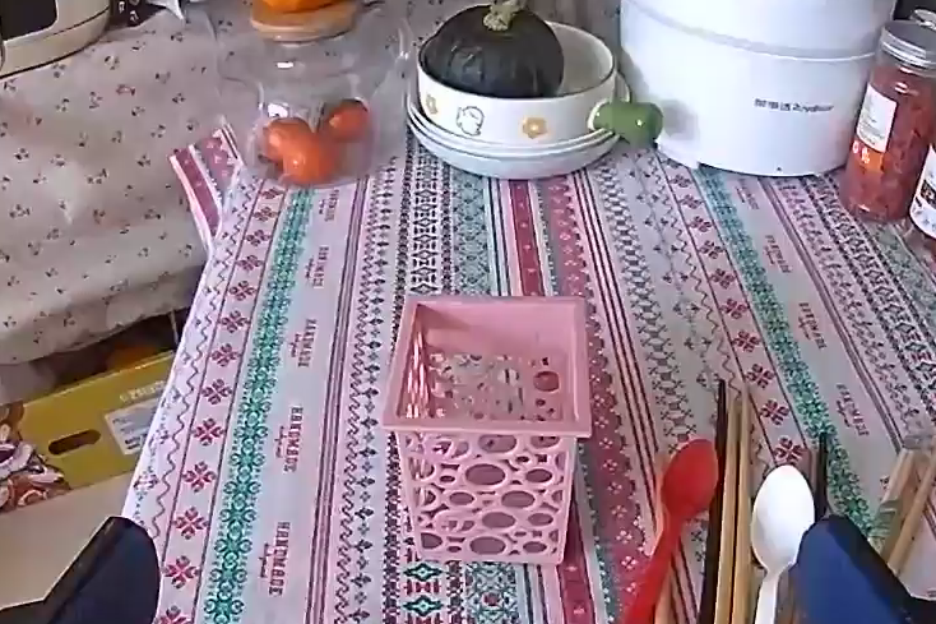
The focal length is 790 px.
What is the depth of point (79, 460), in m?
0.72
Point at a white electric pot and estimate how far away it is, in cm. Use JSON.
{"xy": [754, 18], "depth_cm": 48.6}
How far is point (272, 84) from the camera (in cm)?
53.7
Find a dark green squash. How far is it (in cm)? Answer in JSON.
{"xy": [499, 47], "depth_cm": 53.8}
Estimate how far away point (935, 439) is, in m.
0.39
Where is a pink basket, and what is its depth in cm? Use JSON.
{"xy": [485, 392], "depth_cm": 36.9}
